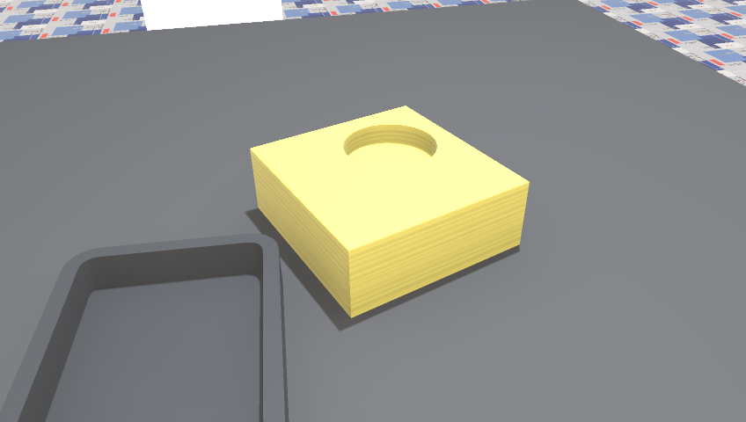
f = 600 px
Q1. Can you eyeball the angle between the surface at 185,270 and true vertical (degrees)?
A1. 0

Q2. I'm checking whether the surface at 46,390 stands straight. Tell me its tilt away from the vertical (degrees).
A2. 0

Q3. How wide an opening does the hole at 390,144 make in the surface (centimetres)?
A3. 4.1

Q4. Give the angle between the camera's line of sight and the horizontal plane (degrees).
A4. 34

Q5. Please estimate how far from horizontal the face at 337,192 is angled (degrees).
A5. 0

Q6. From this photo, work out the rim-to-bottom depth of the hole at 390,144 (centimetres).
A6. 0.9

